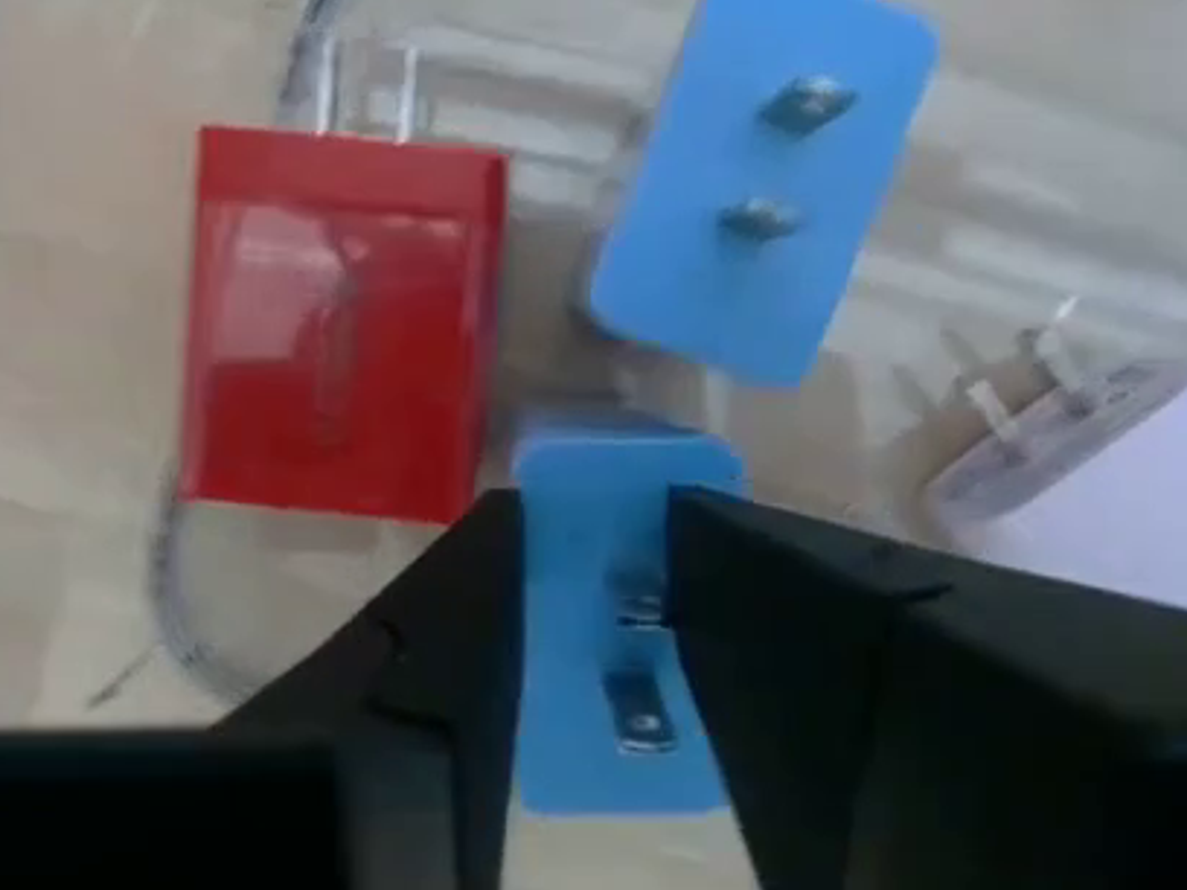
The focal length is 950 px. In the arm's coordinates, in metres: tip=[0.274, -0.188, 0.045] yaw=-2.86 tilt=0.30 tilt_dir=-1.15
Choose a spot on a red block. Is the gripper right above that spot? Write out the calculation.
Red block: pixel (341, 315)
Going straight down, the gripper lands at: (608, 531)
Error right in the image ≈ -0.037 m
Error up in the image ≈ 0.024 m
Image right, in the arm's axes = (cos(yaw), sin(yaw)) = (cos(-2.86), sin(-2.86)) = (-0.961, -0.278)
Image up, in the arm's axes = (-sin(yaw), cos(yaw)) = (0.278, -0.961)
Move = error right * image right + error up * image up = -0.037 * (-0.961, -0.278) + 0.024 * (0.278, -0.961) = (0.042, -0.013) m
Target = tip + move = (0.274, -0.188) + (0.042, -0.013) = (0.316, -0.201) m
Length of the move = sqrt(0.042^2 + (-0.013)^2) = 0.044 m
Lined up (within 0.02 m)? 0.044 >= 0.02, so no
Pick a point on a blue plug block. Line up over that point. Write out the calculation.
Blue plug block: pixel (603, 615)
Going straight down, the gripper lands at: (608, 531)
Error right in the image ≈ -0.002 m
Error up in the image ≈ -0.009 m
Image right, in the arm's axes = (cos(yaw), sin(yaw)) = (cos(-2.86), sin(-2.86)) = (-0.961, -0.278)
Image up, in the arm's axes = (-sin(yaw), cos(yaw)) = (0.278, -0.961)
Move = error right * image right + error up * image up = -0.002 * (-0.961, -0.278) + (-0.009) * (0.278, -0.961) = (-0.001, 0.009) m
Target = tip + move = (0.274, -0.188) + (-0.001, 0.009) = (0.273, -0.179) m
Length of the move = sqrt((-0.001)^2 + 0.009^2) = 0.009 m
Lined up before the move (within 0.02 m)? 0.009 < 0.02, so yes
